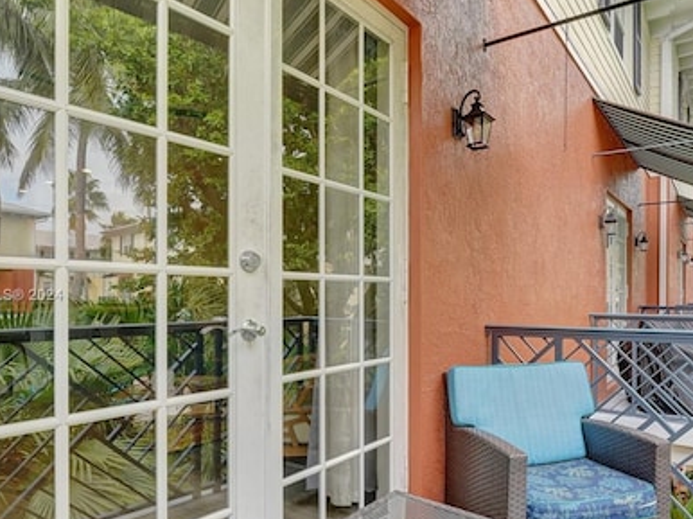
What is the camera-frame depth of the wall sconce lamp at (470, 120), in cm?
301.6
